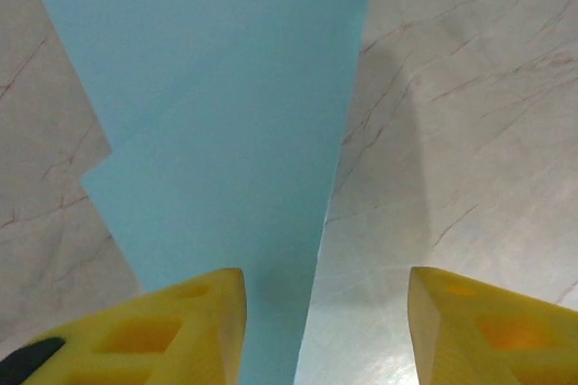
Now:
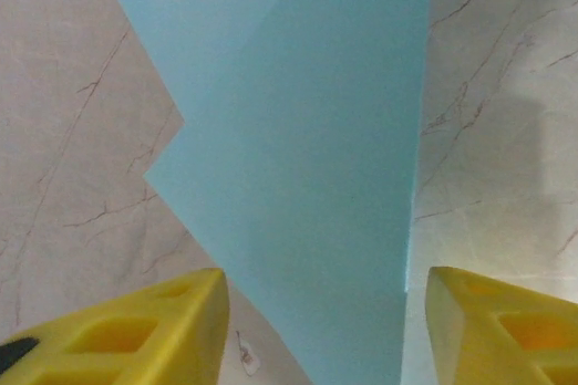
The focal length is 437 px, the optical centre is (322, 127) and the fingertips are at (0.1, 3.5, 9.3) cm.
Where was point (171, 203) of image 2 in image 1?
[102, 209]
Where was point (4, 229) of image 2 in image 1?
out of view
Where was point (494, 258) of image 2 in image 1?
[386, 251]
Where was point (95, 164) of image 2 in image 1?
[2, 170]
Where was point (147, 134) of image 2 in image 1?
[68, 142]
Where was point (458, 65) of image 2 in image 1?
[364, 95]
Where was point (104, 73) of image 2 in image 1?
[17, 77]
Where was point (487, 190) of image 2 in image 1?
[383, 198]
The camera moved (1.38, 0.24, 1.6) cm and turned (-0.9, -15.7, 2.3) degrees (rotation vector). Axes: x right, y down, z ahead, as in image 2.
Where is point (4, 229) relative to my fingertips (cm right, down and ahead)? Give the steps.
Same point in image 1: out of view, so can't triangulate
Depth by eye: about 14.2 cm
Right of the camera: about -10.5 cm
Down from the camera: about 3.4 cm
Offset = (right, down, depth) - fingertips = (-10.5, 3.4, 14.2) - (0.1, 3.5, 9.3) = (-10.6, -0.1, 4.9) cm
Between the fingers? no
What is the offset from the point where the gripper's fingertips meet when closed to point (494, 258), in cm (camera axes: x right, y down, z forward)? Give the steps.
Same point in image 1: (386, 251)
Lens distortion: small
Corrected for the turn = (386, 251) rotated by (0.9, 15.7, -2.3) degrees = (522, 248)
Parallax in x = 522 - 494 = 28 px
Pixels from centre = 522 - 322 = 200 px
Depth = (focal length * move right - pixels from centre * move ahead) / parallax = (437 * 1.38 - 200 * 1.6) / 28 = (603.06 - 320) / 28 = 283.06 / 28 = 10.1 cm
Right of the camera = (x - centre x) * depth / focal length = (494 - 322) * 10.1 / 437 = 4.0 cm
Down from the camera = (y - centre y) * depth / focal length = (258 - 127) * 10.1 / 437 = 3.0 cm
Offset = (right, down, depth) - fingertips = (4.0, 3.0, 10.1) - (0.1, 3.5, 9.3) = (3.9, -0.5, 0.8) cm
Between the fingers? maybe
